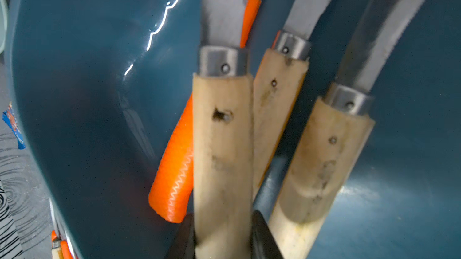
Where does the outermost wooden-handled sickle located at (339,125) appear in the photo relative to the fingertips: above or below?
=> In the photo, the outermost wooden-handled sickle located at (339,125) is above the fingertips.
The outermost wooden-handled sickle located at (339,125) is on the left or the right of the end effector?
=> Right for the outermost wooden-handled sickle located at (339,125).
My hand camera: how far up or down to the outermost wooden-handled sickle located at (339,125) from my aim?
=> Moving 4.6 centimetres up aligns it.
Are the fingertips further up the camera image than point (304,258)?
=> Yes.
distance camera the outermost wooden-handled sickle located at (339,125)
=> About 7.9 centimetres from the camera.
